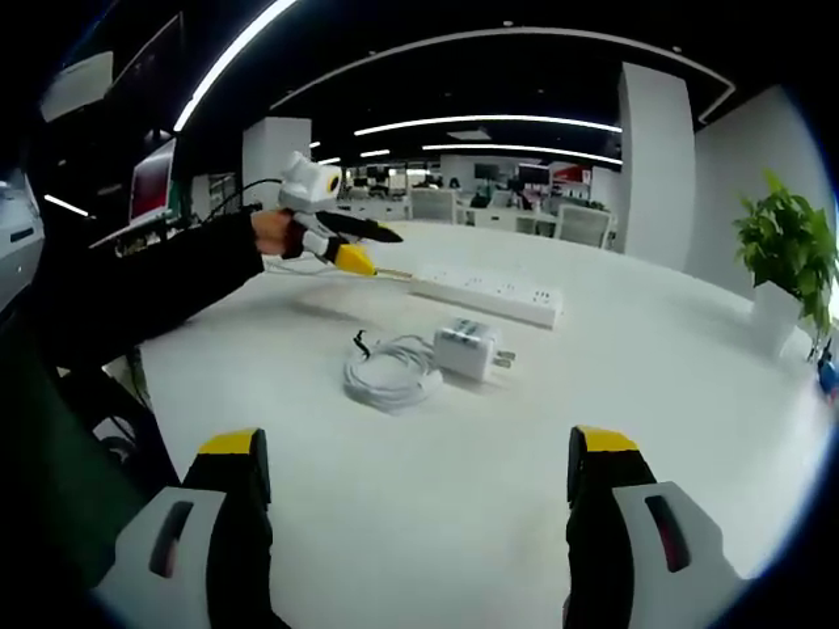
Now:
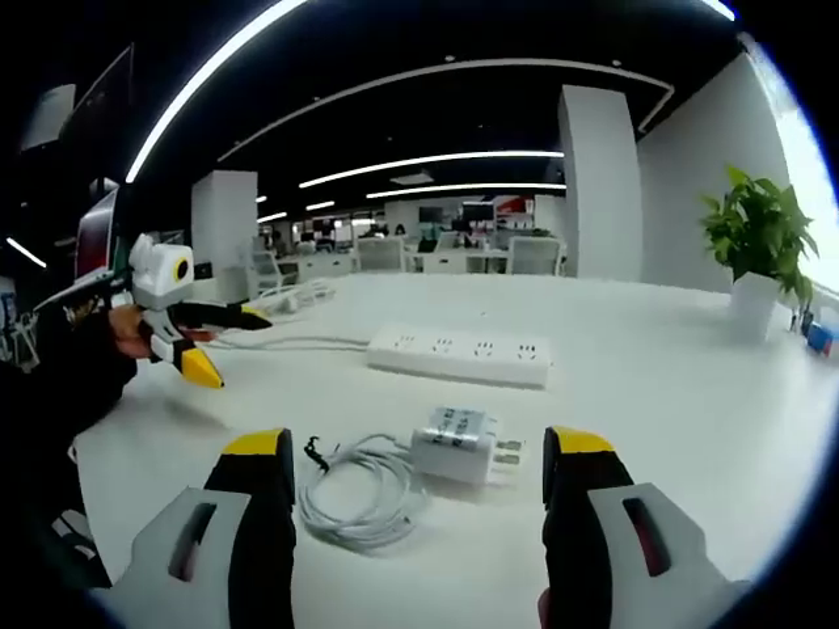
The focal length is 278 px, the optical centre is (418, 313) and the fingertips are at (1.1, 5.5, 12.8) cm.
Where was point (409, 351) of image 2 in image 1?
[446, 284]
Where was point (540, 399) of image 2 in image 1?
[546, 337]
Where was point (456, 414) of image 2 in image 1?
[470, 323]
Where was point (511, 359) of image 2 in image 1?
[527, 301]
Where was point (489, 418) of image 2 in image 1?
[493, 330]
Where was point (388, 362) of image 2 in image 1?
[429, 292]
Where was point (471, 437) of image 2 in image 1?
[475, 338]
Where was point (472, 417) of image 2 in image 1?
[480, 327]
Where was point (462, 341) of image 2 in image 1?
[489, 281]
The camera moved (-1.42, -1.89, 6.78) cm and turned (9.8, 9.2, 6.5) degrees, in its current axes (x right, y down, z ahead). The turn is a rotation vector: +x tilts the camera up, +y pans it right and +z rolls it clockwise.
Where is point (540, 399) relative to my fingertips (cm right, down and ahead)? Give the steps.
In image 1: (546, 337)
Lens distortion: small
With the camera's turn undone = (546, 337) rotated by (-9.8, -9.2, -6.5) degrees = (502, 371)
Shift in x = 502 - 540 = -38 px
Pixels from centre = 502 - 418 = 84 px
Depth = (focal length * move right - pixels from centre * move ahead) / shift = (278 * (-1.42) - 84 * 6.78) / (-38) = (-394.76 - 569.52) / (-38) = -964.28 / (-38) = 25.4 cm
Right of the camera ≈ 12.5 cm
Down from the camera ≈ 8.7 cm
From the fingertips = (right, down, depth) - fingertips = (12.5, 8.7, 25.4) - (1.1, 5.5, 12.8) = (11.4, 3.2, 12.6) cm
If I closed now, would that point be between the fingertips? no
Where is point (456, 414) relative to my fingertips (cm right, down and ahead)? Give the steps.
In image 1: (470, 323)
Lens distortion: too large to triangulate
Depth ≈ 16.6 cm
Right of the camera ≈ 2.4 cm
Down from the camera ≈ 6.4 cm
From the fingertips = (right, down, depth) - fingertips = (2.4, 6.4, 16.6) - (1.1, 5.5, 12.8) = (1.3, 0.9, 3.8) cm
If I closed now, would that point be between the fingertips? no
